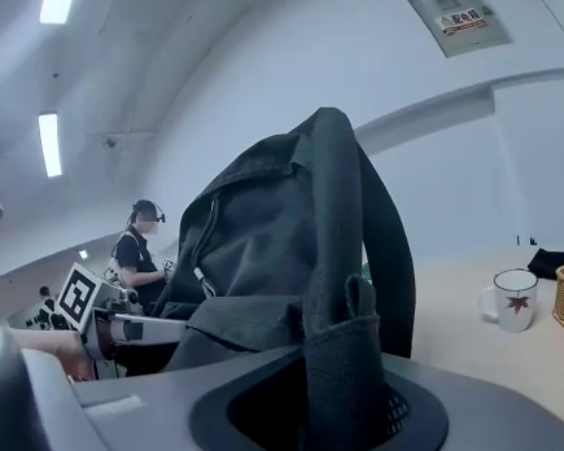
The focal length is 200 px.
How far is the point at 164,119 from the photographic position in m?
2.66

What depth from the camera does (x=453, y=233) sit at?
0.90 metres

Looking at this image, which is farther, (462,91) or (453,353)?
(462,91)

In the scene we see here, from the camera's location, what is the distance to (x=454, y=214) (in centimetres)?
88.7

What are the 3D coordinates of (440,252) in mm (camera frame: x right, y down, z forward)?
(988, 146, 969)

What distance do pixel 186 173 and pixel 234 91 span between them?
1.17m

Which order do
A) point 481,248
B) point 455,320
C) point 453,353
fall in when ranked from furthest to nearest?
point 481,248, point 455,320, point 453,353

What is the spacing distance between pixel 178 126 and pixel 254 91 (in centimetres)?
141.7

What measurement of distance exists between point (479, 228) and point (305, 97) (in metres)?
1.41

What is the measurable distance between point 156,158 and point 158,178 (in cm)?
32.0

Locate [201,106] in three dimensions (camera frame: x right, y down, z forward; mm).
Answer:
(-907, -1284, 2013)

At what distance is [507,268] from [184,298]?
0.72 m

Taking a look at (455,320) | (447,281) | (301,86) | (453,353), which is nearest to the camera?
(453,353)

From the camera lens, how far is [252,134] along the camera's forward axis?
1607mm

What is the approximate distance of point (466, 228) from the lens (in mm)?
848

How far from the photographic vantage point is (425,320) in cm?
30.4

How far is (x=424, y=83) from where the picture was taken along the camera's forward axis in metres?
0.76

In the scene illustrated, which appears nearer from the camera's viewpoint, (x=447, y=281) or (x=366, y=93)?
(x=447, y=281)

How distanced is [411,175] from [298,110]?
0.87 meters

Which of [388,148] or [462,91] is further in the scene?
[388,148]

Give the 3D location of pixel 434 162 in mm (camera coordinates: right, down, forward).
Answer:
(878, -409, 924)

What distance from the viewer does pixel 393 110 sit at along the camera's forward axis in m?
0.90

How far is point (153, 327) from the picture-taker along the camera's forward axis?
18.2cm
